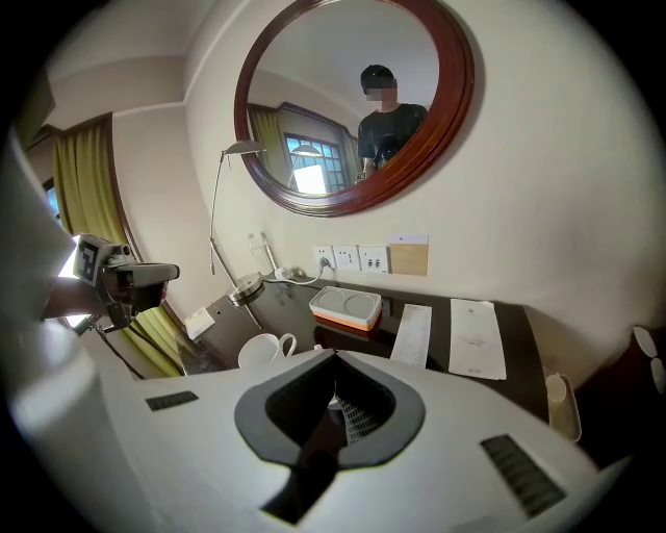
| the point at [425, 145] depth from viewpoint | 0.237 m |
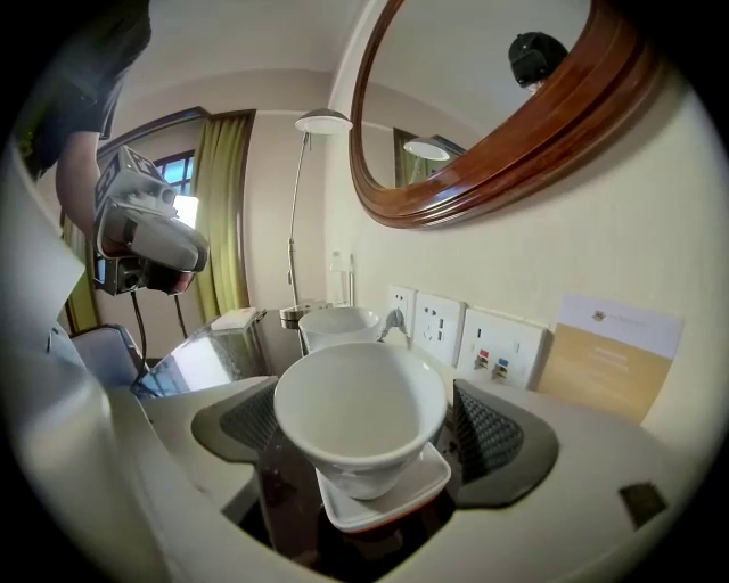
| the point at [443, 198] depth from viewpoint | 0.173 m |
